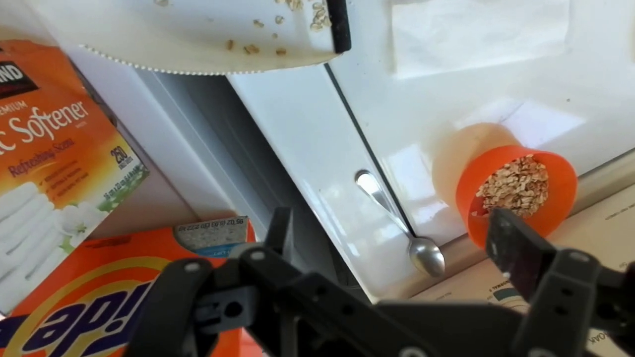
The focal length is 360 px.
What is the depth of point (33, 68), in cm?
26.5
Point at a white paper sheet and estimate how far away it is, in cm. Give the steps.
Pixel: (481, 34)
Edge pixels: (392, 42), (568, 24)
Span in pixels = √((568 − 392)² + (42 − 24)²) = 177 px
Real span ≈ 17.0 cm
Depth = focal length × real span / span in pixels = 360 × 17.0 / 177 = 34.6 cm
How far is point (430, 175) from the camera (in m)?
0.397
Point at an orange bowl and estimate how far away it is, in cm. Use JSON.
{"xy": [562, 193], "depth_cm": 39.7}
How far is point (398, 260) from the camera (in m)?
0.440
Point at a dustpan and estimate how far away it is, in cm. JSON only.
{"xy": [188, 34], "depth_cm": 30.5}
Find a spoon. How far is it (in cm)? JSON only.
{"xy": [425, 253], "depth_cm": 42.7}
